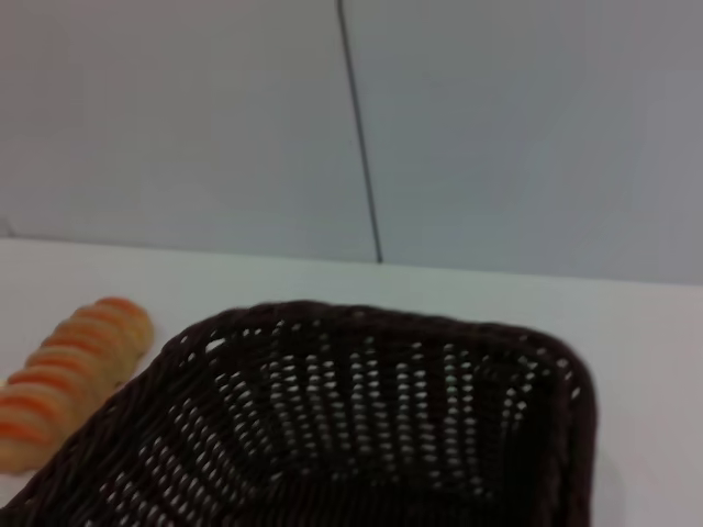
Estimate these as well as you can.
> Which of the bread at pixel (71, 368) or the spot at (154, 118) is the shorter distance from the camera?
The bread at pixel (71, 368) is nearer the lens.
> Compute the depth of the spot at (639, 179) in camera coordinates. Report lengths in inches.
Approximately 16.6 inches.
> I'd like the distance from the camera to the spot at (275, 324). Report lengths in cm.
Close to 35.6 centimetres.
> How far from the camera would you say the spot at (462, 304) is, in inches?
Maybe 19.0 inches.
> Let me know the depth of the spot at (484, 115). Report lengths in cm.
Roughly 42.8 centimetres.
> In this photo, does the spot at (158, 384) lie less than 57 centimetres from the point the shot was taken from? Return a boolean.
true
